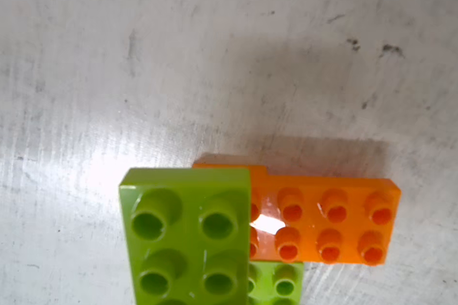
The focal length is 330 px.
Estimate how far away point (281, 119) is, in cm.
13.7
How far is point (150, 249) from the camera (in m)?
0.087
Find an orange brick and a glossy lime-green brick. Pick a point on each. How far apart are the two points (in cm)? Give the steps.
Orange brick: at (322, 224), depth ≈ 12.9 cm
Glossy lime-green brick: at (186, 265), depth ≈ 8.8 cm
Offset in the image plane ≈ 5.0 cm
Depth offset = 12.9 − 8.8 = 4.1 cm
Straight-line distance = √(offset in the image plane² + depth offset²) = √(5.0² + 4.1²) = 6.5 cm
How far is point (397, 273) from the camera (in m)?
0.162
